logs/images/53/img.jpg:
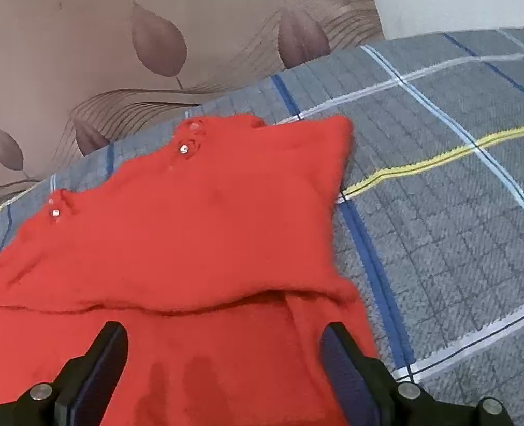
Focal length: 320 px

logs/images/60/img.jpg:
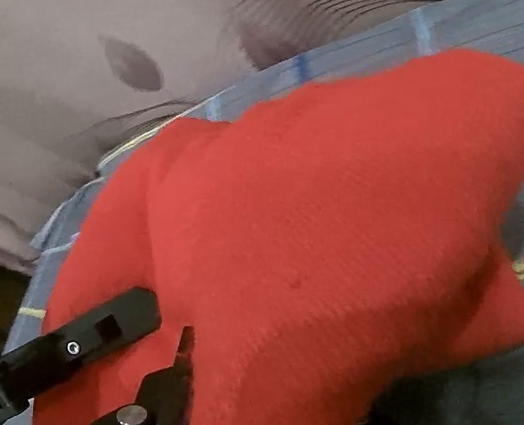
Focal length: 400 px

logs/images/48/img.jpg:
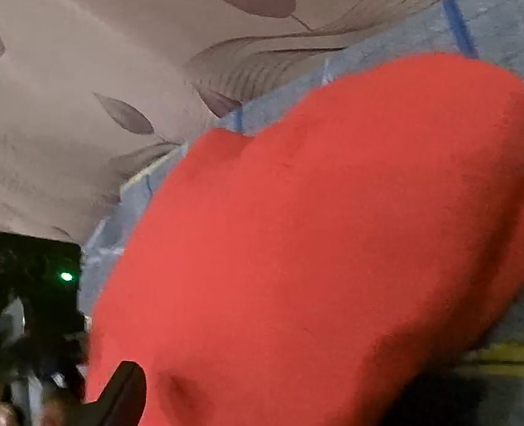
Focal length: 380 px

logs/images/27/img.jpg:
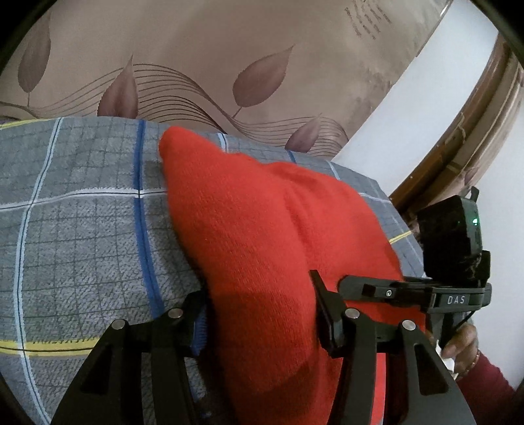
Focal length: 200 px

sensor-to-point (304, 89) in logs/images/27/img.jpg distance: 22.1 centimeters.
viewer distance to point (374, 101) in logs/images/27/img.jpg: 27.5 centimeters.
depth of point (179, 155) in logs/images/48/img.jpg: 43.3 centimeters.
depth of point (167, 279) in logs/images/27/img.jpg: 11.4 centimeters.
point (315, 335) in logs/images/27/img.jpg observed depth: 8.1 centimeters.
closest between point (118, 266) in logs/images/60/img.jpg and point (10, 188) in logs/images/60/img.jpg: Point (118, 266) in logs/images/60/img.jpg.
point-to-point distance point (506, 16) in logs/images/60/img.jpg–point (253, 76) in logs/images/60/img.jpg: 22.5 centimeters.
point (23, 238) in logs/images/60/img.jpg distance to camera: 75.8 centimeters.
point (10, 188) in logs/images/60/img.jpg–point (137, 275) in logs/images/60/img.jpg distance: 65.4 centimeters.
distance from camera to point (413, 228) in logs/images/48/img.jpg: 8.9 centimeters.
